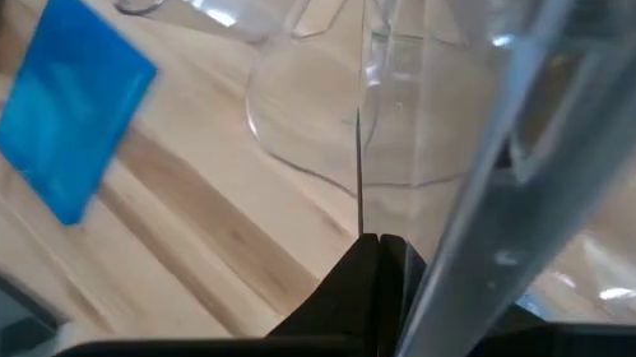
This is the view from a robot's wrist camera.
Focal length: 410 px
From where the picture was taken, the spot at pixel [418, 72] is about 25.6 centimeters away.
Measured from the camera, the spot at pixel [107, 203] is 38.4 centimeters away.
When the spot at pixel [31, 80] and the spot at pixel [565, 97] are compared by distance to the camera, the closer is the spot at pixel [565, 97].
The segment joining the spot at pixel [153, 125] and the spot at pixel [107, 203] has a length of 8.9 centimeters.
